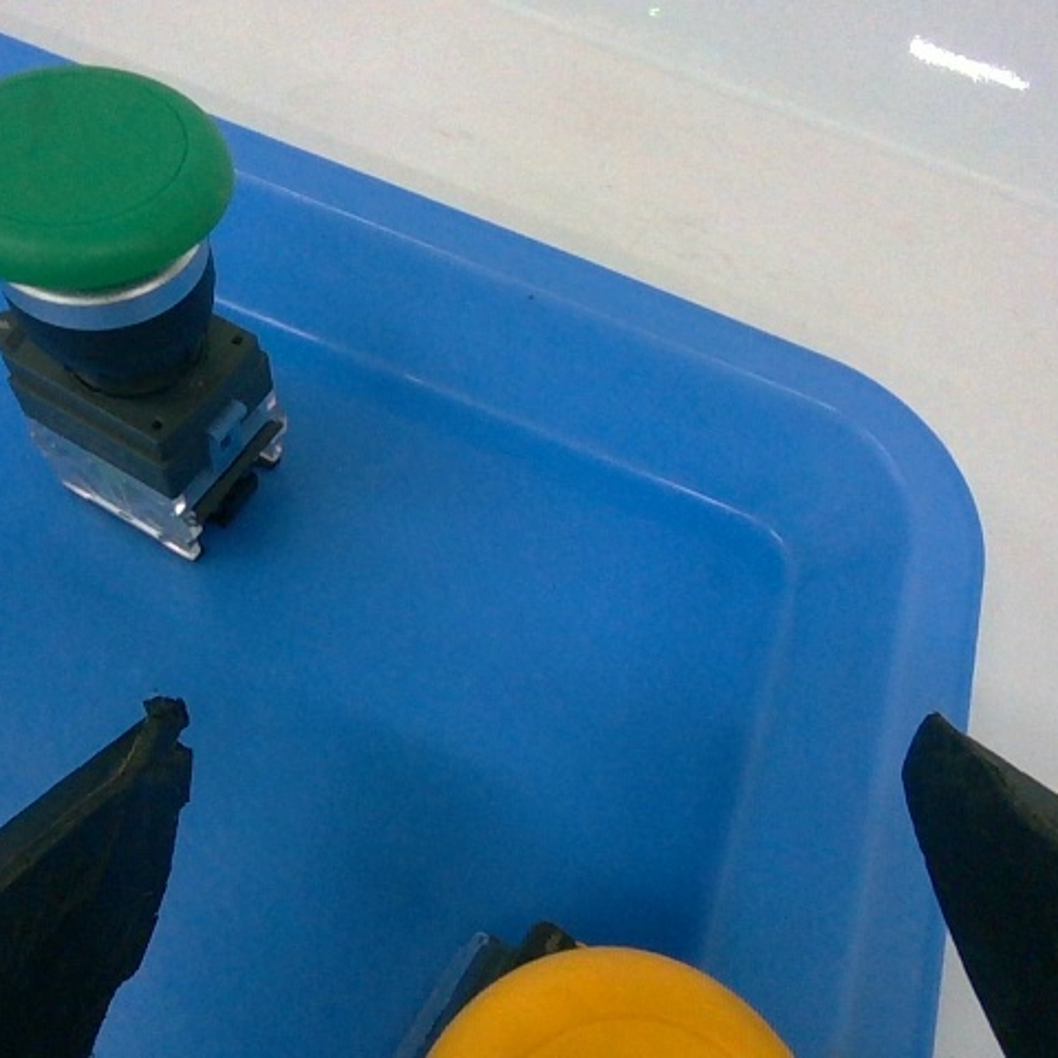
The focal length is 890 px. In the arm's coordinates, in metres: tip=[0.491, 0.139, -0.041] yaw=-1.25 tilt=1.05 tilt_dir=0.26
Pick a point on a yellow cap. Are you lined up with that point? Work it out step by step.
Yellow cap: pixel (618, 1012)
Going straight down, the gripper lands at: (478, 850)
Error right in the picture ≈ 0.004 m
Error up in the picture ≈ -0.028 m
Picture right, in the arm's axes = (cos(yaw), sin(yaw)) = (cos(-1.25), sin(-1.25)) = (0.315, -0.949)
Picture up, in the arm's axes = (-sin(yaw), cos(yaw)) = (0.949, 0.315)
Move = error right × picture right + error up × picture up = 0.004 × (0.315, -0.949) + (-0.028) × (0.949, 0.315) = (-0.025, -0.013) m
Goal = tip + move = (0.491, 0.139) + (-0.025, -0.013) = (0.466, 0.126) m
Distance to move = √((-0.025)² + (-0.013)²) = 0.028 m
Lined up (within 0.02 m)? 0.028 ≥ 0.02, so no
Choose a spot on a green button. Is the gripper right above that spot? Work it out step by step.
Green button: pixel (80, 175)
Going straight down, the gripper lands at: (478, 850)
Error right in the picture ≈ -0.060 m
Error up in the picture ≈ 0.065 m
Picture right, in the arm's axes = (cos(yaw), sin(yaw)) = (cos(-1.25), sin(-1.25)) = (0.315, -0.949)
Picture up, in the arm's axes = (-sin(yaw), cos(yaw)) = (0.949, 0.315)
Move = error right × picture right + error up × picture up = -0.060 × (0.315, -0.949) + 0.065 × (0.949, 0.315) = (0.043, 0.077) m
Goal = tip + move = (0.491, 0.139) + (0.043, 0.077) = (0.534, 0.216) m
Distance to move = √(0.043² + 0.077²) = 0.088 m
Lined up (within 0.02 m)? 0.088 ≥ 0.02, so no
